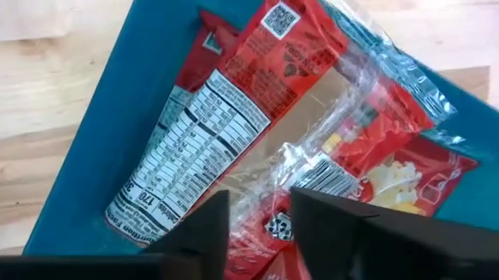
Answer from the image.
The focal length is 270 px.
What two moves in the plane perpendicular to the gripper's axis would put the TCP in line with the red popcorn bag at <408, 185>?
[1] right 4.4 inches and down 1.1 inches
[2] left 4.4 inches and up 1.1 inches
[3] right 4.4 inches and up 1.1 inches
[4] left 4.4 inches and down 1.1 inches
[1]
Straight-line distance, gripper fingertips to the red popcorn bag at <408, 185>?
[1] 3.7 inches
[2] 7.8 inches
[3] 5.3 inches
[3]
